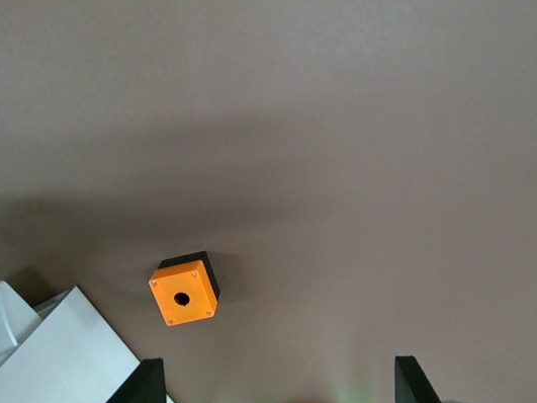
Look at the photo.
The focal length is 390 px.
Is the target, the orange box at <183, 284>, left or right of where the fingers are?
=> left
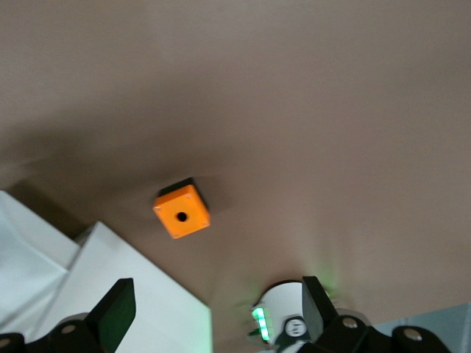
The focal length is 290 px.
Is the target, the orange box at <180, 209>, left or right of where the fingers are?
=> left
